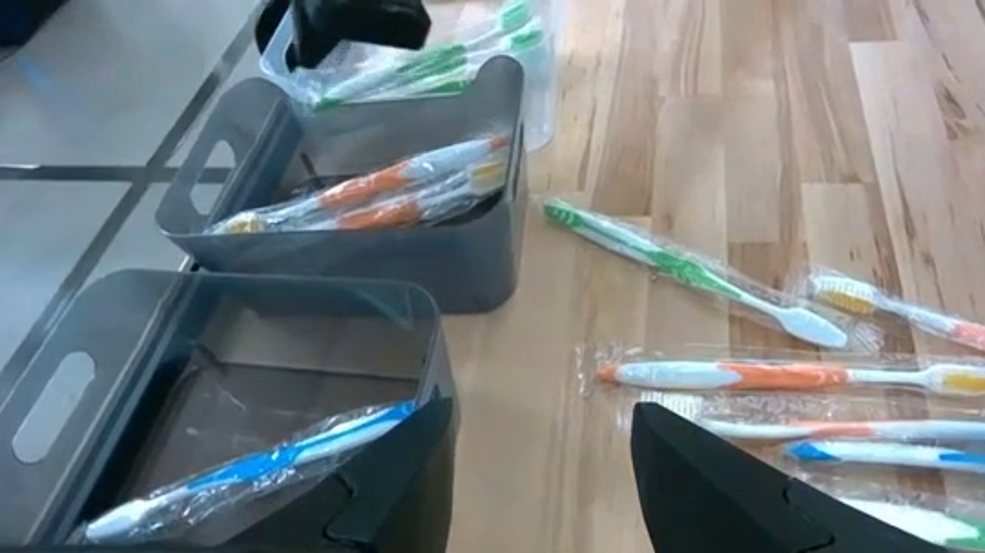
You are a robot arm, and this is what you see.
The blue toothbrush located at (259, 469) is located 24.0 cm from the end effector's fingertips.
